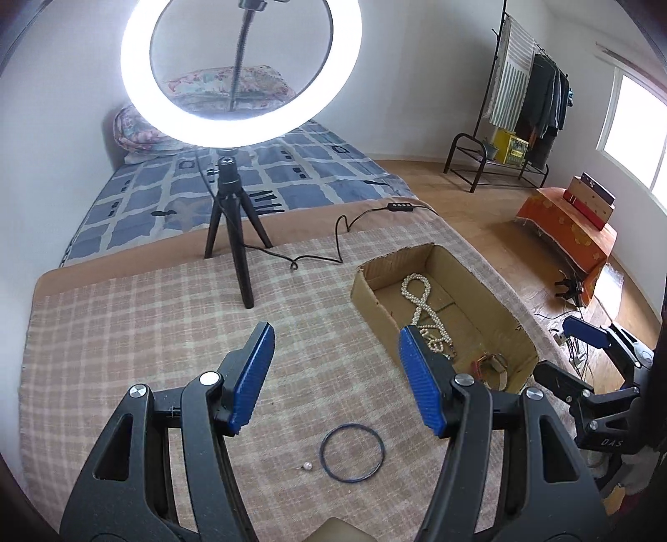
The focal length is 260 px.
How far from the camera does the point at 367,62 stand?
125.1 centimetres

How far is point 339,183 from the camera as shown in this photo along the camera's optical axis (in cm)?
70.4

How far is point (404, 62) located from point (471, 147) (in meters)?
0.92

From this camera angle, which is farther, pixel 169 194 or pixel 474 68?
pixel 474 68

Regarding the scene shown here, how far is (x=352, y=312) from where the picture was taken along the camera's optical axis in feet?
1.20

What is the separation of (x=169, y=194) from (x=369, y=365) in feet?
2.09

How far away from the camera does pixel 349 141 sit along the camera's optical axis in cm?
163.0

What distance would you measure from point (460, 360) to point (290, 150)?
0.86 m

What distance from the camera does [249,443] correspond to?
0.21m

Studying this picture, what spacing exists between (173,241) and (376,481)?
50.1 centimetres

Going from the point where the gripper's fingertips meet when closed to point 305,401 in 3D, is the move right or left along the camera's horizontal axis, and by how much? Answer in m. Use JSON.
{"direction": "left", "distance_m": 0.033}

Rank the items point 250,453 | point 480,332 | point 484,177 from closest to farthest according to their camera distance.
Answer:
point 250,453 < point 480,332 < point 484,177

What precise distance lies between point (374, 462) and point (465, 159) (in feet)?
8.10

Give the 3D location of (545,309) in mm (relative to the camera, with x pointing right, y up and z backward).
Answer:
(960, -212, -868)

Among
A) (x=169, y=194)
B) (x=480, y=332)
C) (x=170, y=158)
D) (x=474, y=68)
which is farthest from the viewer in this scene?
(x=474, y=68)

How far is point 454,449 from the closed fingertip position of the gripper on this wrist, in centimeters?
9.0

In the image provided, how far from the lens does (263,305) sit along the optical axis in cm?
35.4

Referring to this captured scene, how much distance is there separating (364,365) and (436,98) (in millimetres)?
2035

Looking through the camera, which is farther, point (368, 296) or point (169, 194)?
point (169, 194)

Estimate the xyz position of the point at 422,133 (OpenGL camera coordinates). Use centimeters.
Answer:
(69.2, 102.6, -177.2)

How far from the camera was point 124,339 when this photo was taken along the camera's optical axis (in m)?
0.26

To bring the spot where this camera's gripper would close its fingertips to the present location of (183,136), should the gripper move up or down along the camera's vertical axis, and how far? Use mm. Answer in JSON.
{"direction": "up", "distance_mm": 172}

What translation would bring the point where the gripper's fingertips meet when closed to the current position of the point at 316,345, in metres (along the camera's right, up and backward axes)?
(-0.024, -0.071, -0.188)

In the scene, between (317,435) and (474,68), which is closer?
(317,435)

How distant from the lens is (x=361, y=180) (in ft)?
2.40

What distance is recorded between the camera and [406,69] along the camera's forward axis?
1.34 m

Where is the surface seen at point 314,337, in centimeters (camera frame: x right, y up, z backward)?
(-2.7, -9.7, -32.7)
